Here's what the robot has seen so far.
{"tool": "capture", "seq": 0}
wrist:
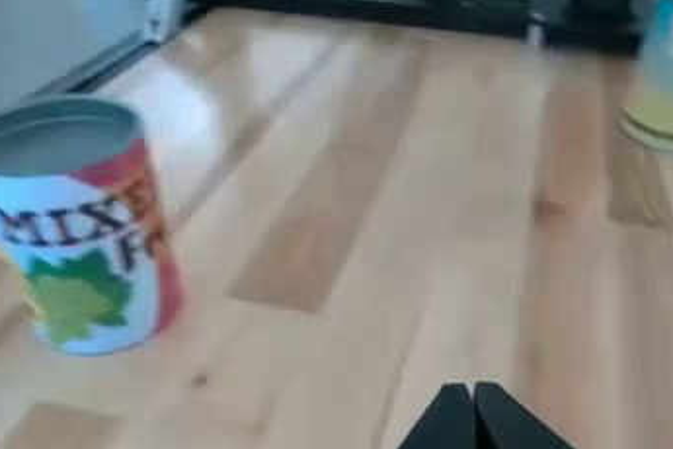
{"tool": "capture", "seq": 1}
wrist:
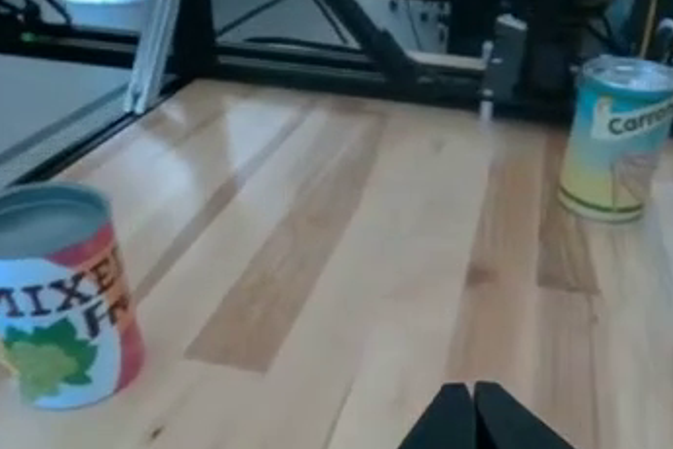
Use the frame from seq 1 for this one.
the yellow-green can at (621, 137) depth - 42.2 cm
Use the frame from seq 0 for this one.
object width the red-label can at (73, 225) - 5.6 cm
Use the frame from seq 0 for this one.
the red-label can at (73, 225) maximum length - 10.1 cm
